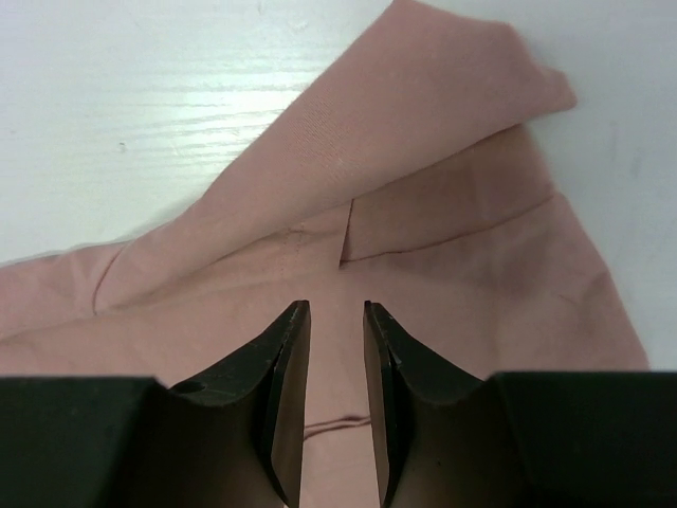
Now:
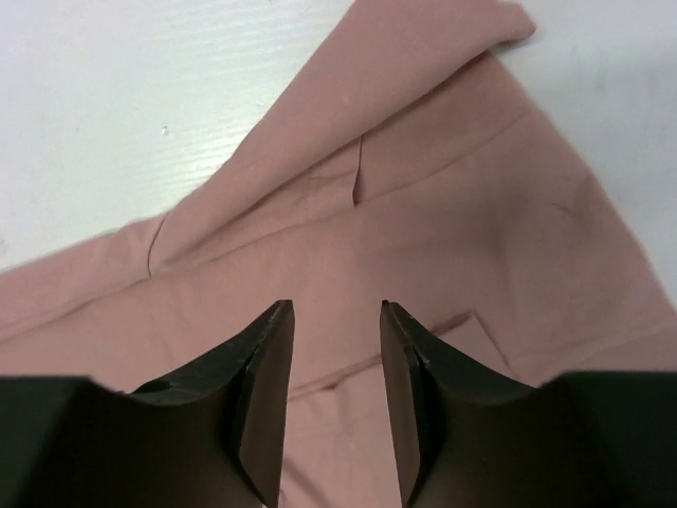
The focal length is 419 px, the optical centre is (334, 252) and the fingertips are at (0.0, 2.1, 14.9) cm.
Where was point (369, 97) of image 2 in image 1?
[369, 163]
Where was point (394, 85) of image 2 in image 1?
[400, 151]
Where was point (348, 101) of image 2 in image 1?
[342, 163]
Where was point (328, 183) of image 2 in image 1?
[311, 240]
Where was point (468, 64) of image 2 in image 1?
[492, 135]
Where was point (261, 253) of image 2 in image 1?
[227, 302]
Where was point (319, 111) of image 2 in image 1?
[308, 167]
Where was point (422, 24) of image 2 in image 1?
[444, 82]
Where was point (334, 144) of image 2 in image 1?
[322, 204]
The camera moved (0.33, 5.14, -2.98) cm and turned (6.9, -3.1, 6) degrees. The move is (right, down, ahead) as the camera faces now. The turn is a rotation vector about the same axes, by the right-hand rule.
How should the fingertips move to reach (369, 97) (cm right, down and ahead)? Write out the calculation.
Match in image 1: (369, 163)
Lens distortion: small
Corrected for the turn = (369, 163) rotated by (-6.9, 3.1, -6) degrees = (384, 210)
Parallax in y = 210 - 97 = 113 px
Pixels from centre = 210 - 252 = -42 px
Depth = (focal length * move down - pixels from centre * move ahead) / parallax = (419 * 5.14 - (-42) * (-2.98)) / 113 = (2153.66 - 125.16) / 113 = 2028.5 / 113 = 18.0 cm
Right of the camera = (x - centre x) * depth / focal length = (369 - 334) * 18.0 / 419 = 1.5 cm
Down from the camera = (y - centre y) * depth / focal length = (97 - 252) * 18.0 / 419 = -6.7 cm
Offset = (right, down, depth) - fingertips = (1.5, -6.7, 18.0) - (0.0, 2.1, 14.9) = (1.5, -8.8, 3.1) cm
Between the fingers? no
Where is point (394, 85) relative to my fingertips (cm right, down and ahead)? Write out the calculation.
Match in image 1: (400, 151)
Lens distortion: small
Corrected for the turn = (400, 151) rotated by (-6.9, 3.1, -6) degrees = (413, 195)
Parallax in y = 195 - 85 = 110 px
Pixels from centre = 195 - 252 = -57 px
Depth = (focal length * move down - pixels from centre * move ahead) / parallax = (419 * 5.14 - (-57) * (-2.98)) / 110 = (2153.66 - 169.86) / 110 = 1983.8 / 110 = 18.0 cm
Right of the camera = (x - centre x) * depth / focal length = (394 - 334) * 18.0 / 419 = 2.6 cm
Down from the camera = (y - centre y) * depth / focal length = (85 - 252) * 18.0 / 419 = -7.2 cm
Offset = (right, down, depth) - fingertips = (2.6, -7.2, 18.0) - (0.0, 2.1, 14.9) = (2.6, -9.3, 3.1) cm
Between the fingers? no
